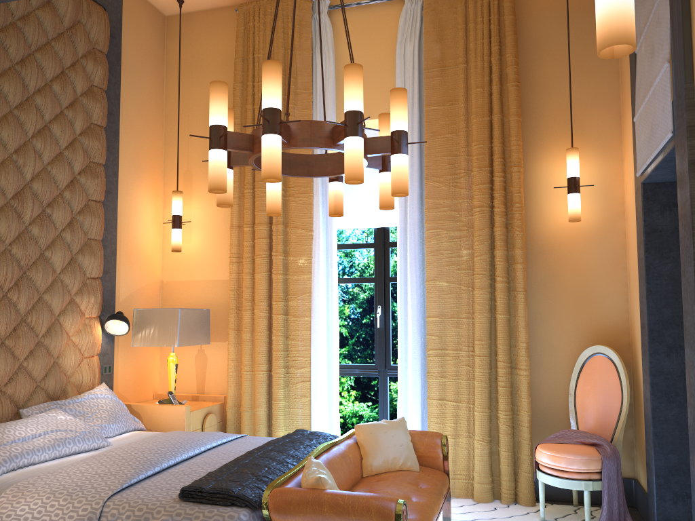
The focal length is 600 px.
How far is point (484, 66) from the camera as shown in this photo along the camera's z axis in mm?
4601

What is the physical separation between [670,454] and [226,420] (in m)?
3.36

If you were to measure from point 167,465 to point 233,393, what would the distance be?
5.81 ft

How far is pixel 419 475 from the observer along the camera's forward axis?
360 centimetres

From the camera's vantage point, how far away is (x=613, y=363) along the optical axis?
4158 millimetres

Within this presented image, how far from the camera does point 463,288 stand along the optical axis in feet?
15.0

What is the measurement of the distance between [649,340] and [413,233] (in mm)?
1846

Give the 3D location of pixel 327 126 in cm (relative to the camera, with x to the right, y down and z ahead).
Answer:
(-9, -69, 284)

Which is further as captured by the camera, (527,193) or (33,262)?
(527,193)

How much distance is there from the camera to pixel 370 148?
3.01 m

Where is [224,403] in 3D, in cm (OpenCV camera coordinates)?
(-105, 112, 513)

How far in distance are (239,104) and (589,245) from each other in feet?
10.1

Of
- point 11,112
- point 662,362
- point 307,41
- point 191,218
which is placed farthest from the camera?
point 191,218

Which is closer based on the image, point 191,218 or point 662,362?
point 662,362

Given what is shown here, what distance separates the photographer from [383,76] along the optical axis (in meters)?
5.03

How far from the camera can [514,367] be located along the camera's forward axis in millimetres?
4441

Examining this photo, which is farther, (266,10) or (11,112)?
(266,10)

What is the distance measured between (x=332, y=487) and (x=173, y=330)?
7.94ft

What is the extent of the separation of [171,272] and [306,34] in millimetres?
2393

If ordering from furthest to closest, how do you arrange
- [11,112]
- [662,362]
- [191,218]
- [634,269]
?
1. [191,218]
2. [634,269]
3. [11,112]
4. [662,362]

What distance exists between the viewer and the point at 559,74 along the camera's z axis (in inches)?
182

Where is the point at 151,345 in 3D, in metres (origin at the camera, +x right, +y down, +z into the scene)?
(-1.52, 0.56, 4.66)

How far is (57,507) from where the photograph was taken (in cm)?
273
